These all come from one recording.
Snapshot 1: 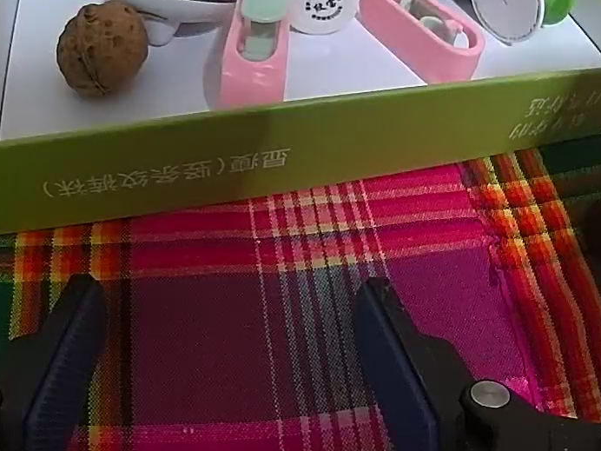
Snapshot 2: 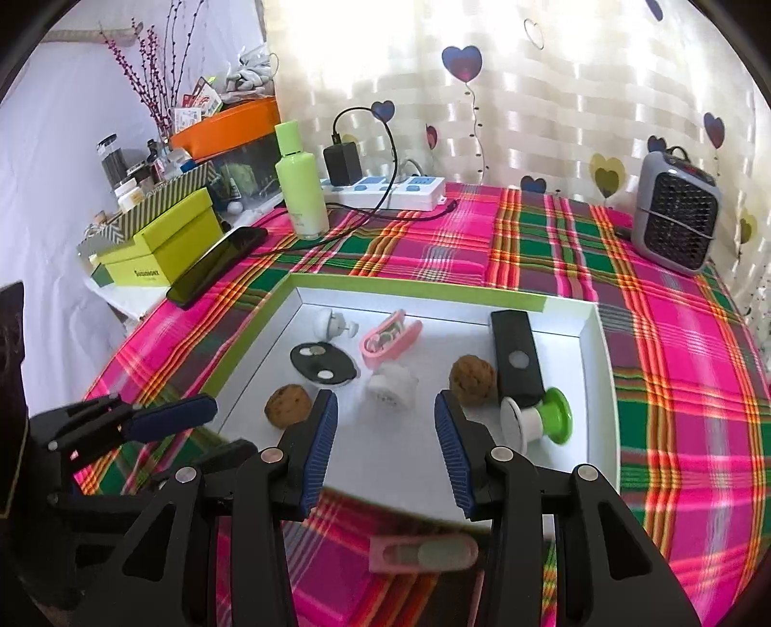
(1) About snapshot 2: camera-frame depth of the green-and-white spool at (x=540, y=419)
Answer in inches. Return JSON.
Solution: {"value_in": 5.1}
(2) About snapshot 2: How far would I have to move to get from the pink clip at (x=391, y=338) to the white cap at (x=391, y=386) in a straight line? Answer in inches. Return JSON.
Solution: {"value_in": 1.8}
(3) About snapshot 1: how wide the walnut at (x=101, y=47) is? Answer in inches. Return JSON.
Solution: {"value_in": 1.1}
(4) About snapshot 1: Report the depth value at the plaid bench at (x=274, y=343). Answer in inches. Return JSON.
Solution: {"value_in": 4.7}
